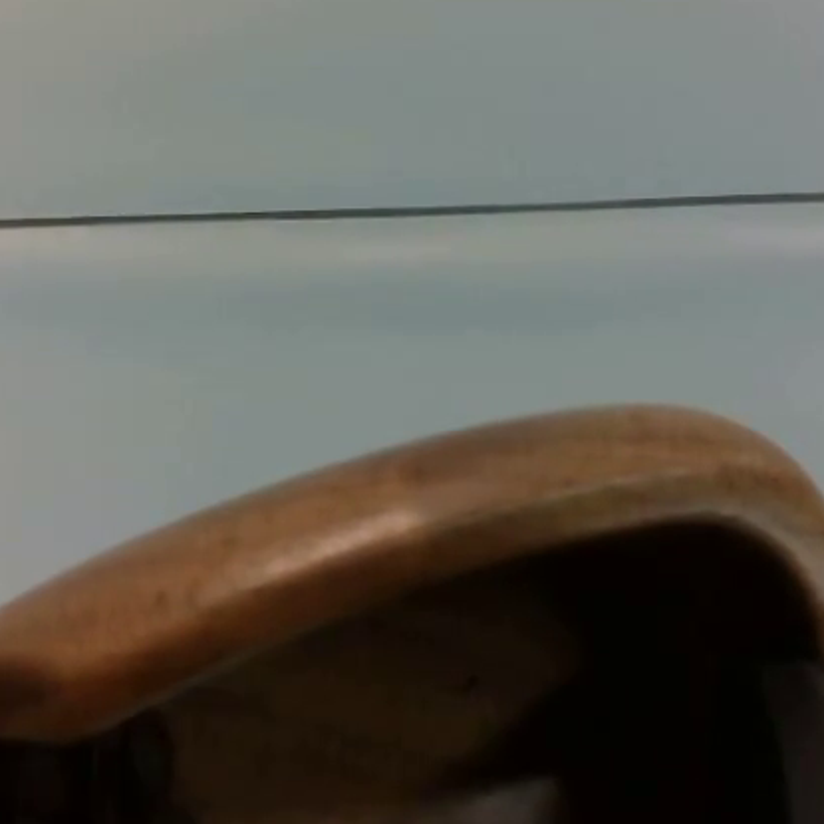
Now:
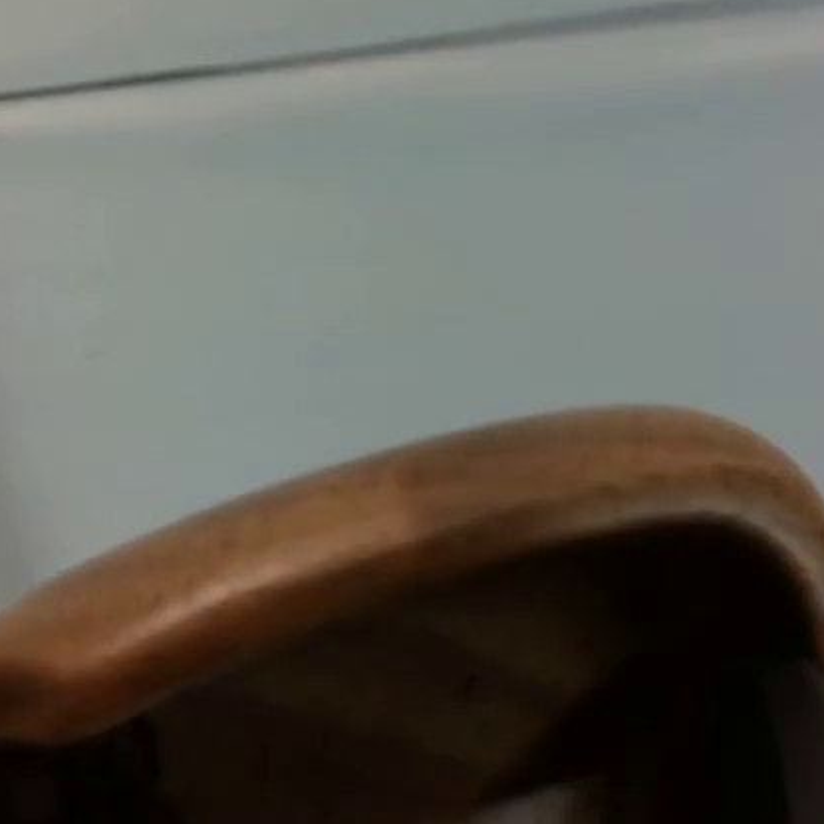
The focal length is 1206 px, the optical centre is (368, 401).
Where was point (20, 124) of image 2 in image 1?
out of view
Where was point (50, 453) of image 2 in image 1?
out of view
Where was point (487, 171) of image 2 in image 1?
[144, 353]
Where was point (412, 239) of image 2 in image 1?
[67, 412]
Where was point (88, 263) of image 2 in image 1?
out of view
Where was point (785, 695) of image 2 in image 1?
on the gripper
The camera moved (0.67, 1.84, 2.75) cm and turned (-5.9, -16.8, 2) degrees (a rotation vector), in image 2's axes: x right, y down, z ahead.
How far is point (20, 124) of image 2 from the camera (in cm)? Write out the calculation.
In image 1: out of view, so can't triangulate
Depth: about 47.1 cm
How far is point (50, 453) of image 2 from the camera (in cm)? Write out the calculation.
In image 1: out of view, so can't triangulate
Depth: about 55.0 cm
